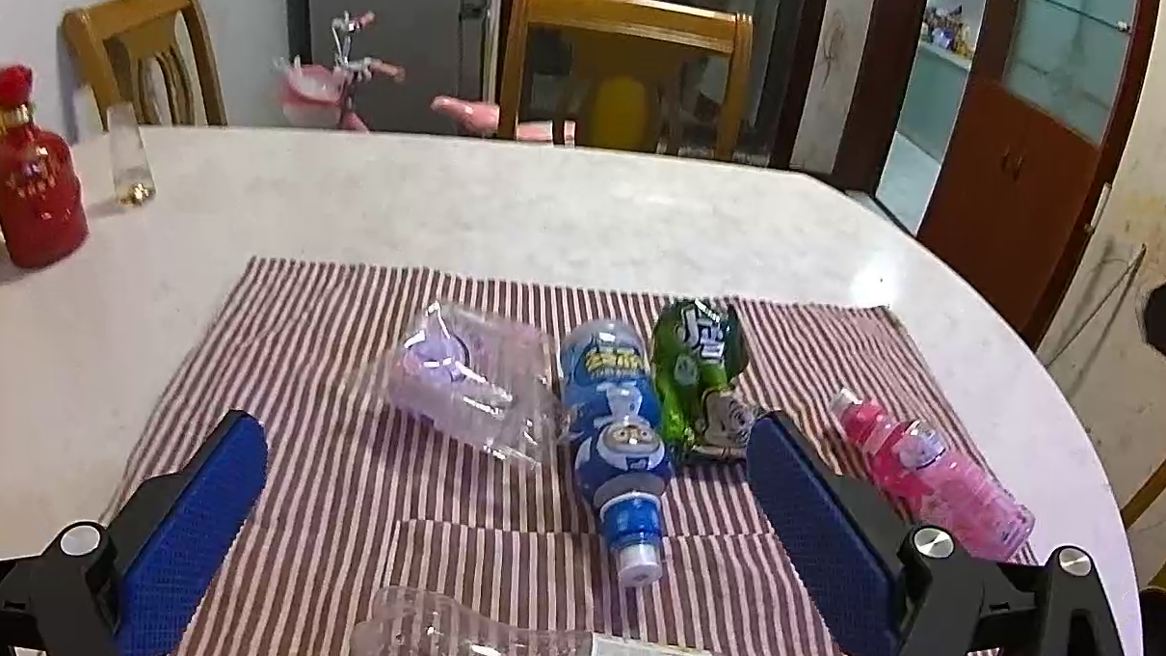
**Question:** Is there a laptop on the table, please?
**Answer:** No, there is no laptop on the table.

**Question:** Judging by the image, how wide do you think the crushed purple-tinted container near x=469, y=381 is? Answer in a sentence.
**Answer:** I'd estimate 4.2 inches.

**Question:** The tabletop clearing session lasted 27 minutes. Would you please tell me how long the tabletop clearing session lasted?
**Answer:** 27 minutes

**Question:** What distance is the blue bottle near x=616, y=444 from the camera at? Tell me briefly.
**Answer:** Looks like 11.8 inches.

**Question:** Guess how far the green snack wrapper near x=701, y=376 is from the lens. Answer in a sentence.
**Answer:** That's 14.0 inches.

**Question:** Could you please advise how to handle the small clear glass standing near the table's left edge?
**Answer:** Grip it gently and keep it upright.

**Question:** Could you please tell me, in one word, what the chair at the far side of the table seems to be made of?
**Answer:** Wood

